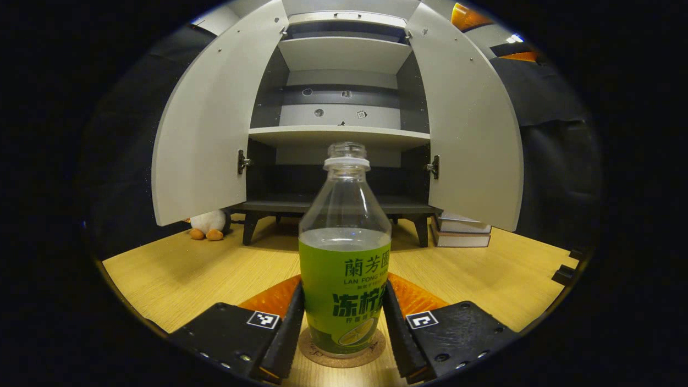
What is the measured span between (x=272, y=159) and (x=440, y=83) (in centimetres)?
55.5

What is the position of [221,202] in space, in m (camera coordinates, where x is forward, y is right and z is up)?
(0.270, -0.227, -0.018)

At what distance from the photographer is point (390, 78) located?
600 millimetres

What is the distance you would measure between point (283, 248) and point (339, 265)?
0.370 metres

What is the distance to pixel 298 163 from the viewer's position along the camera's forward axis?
598mm

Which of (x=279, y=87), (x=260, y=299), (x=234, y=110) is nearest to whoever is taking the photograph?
(x=260, y=299)

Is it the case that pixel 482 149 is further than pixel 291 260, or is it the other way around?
pixel 291 260

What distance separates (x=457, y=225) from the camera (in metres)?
0.412

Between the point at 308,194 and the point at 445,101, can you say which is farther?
the point at 308,194

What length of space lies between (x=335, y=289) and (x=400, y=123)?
0.701 m

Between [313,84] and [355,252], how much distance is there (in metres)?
0.748

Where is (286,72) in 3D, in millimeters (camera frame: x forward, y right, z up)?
(540, -239, 578)

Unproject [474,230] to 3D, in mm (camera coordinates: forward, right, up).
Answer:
(391, 372, -117)

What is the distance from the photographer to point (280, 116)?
598mm

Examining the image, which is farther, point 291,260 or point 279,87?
point 279,87

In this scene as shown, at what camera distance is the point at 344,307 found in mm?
88

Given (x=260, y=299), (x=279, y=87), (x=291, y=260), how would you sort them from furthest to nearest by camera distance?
(x=279, y=87)
(x=291, y=260)
(x=260, y=299)

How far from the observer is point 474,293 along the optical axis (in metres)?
0.193

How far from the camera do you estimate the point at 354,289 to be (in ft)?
0.290

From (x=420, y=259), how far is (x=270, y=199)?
41.2 centimetres

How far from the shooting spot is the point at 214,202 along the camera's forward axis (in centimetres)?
24.8

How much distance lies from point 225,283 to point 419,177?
0.530 meters

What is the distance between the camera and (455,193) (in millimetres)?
291
